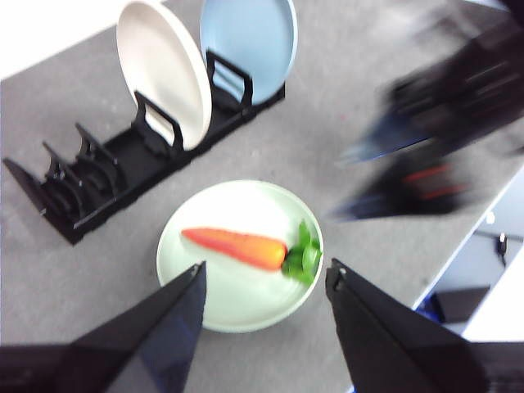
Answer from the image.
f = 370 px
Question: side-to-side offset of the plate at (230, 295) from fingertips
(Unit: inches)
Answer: Left 1.8 in

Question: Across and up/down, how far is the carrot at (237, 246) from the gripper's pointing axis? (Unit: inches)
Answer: Left 1.4 in / down 5.6 in

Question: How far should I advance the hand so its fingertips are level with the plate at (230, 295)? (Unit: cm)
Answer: 26.0 cm

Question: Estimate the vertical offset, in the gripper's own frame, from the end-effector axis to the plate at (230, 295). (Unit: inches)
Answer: Down 7.6 in

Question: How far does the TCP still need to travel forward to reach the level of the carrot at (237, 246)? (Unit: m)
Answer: 0.287 m

